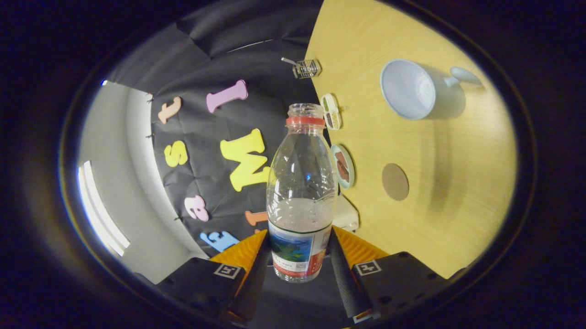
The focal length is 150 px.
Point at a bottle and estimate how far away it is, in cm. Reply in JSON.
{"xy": [301, 191], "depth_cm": 10.4}
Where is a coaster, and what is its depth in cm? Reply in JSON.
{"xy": [395, 182], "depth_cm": 33.9}
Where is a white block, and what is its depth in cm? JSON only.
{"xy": [347, 215], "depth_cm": 57.1}
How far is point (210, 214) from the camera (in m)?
0.982
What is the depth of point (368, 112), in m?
0.355
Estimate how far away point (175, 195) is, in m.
0.964
